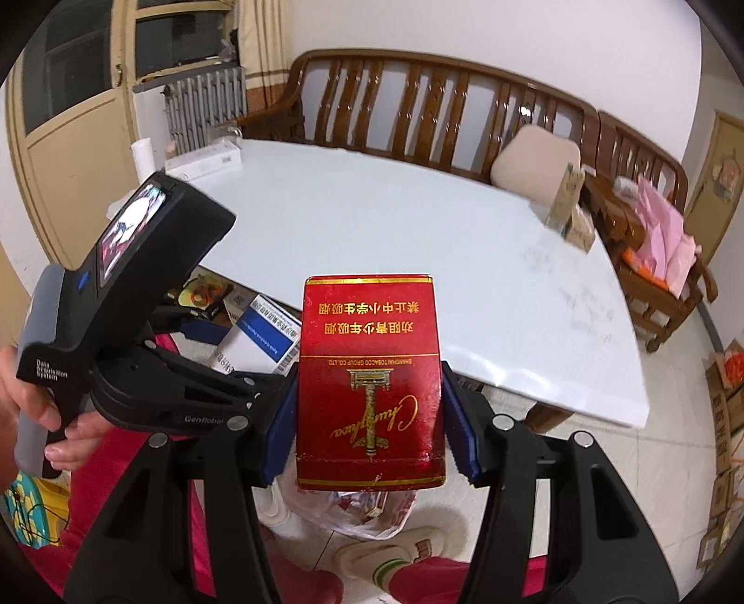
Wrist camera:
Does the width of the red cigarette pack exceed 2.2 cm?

Yes.

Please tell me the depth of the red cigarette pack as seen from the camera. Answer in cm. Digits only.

9.1

